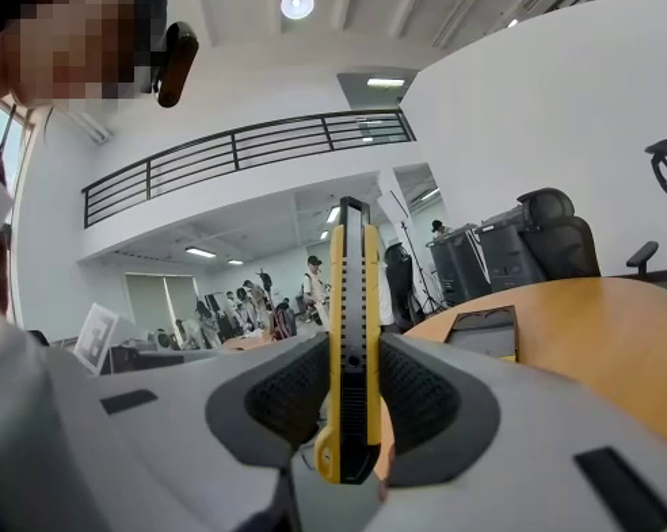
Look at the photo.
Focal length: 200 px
### Point to the knife.
(354, 290)

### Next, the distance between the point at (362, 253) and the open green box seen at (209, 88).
open green box not visible

